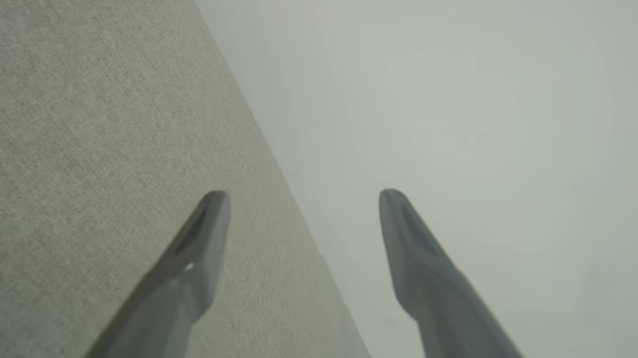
Input: which is nearer, point (37, 308) or point (60, 160)
Tell me briefly.
Output: Going with point (37, 308).
Input: Camera-to-point (599, 215) range? Answer in a sentence.
Output: The depth is 719 mm.
Input: At what distance from the camera does point (526, 148) appear? Answer in a sentence.
Output: I'd say 655 mm.
Input: Identify the one closer to the camera: point (469, 319) or point (5, 38). Answer in a sentence.
Output: Point (469, 319) is nearer.
Input: Estimate how far from the lens point (192, 273) is. Answer in a sentence.
Output: The camera is 78 mm from point (192, 273).
